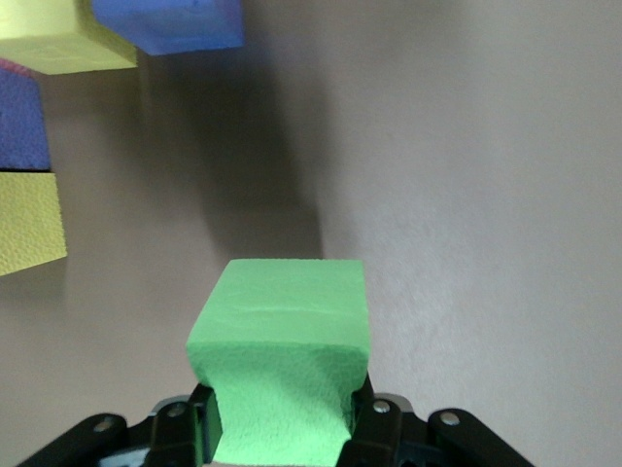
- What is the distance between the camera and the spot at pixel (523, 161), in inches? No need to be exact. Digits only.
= 9
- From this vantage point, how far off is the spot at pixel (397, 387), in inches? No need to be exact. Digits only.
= 11
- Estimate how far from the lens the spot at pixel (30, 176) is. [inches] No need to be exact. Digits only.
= 9
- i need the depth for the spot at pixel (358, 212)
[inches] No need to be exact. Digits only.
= 10
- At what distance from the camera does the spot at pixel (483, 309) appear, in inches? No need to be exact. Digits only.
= 10
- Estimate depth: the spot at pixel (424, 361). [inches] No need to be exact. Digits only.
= 10
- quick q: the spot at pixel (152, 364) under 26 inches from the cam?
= Yes
